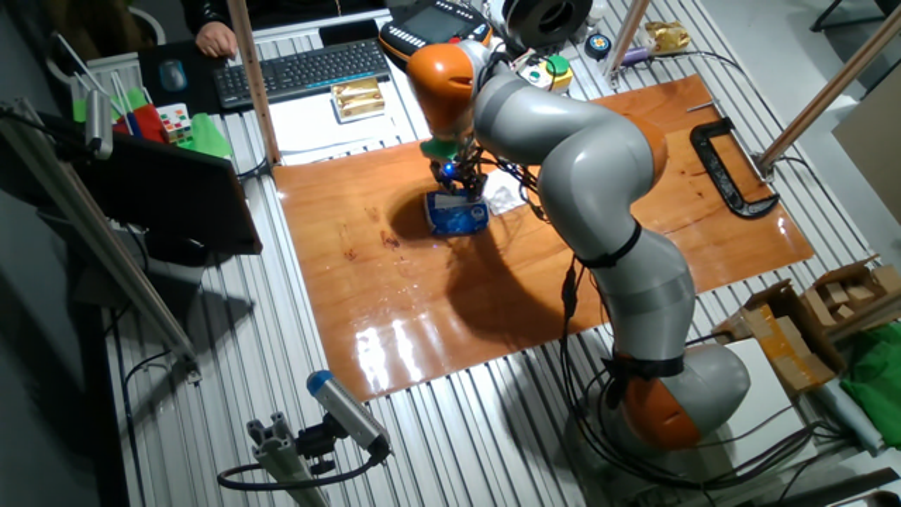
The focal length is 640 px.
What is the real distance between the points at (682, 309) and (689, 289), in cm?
3.3
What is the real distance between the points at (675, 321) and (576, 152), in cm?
28.9
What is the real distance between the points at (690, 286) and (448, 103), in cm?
53.1
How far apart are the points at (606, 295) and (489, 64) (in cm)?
49.1
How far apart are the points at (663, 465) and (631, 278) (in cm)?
29.6
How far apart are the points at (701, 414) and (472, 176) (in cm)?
69.8
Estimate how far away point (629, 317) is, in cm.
95.6
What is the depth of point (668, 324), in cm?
93.7
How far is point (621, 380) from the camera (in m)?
0.980
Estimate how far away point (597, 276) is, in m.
0.972
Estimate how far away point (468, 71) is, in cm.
115.5
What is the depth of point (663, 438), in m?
0.949
